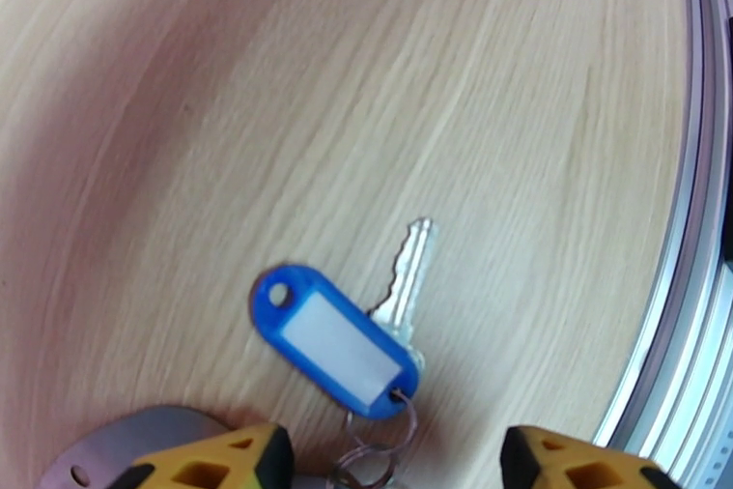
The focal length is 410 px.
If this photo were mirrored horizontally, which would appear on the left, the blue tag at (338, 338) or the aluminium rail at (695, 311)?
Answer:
the aluminium rail
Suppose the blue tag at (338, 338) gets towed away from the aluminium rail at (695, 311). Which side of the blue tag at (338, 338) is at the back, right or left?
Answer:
right
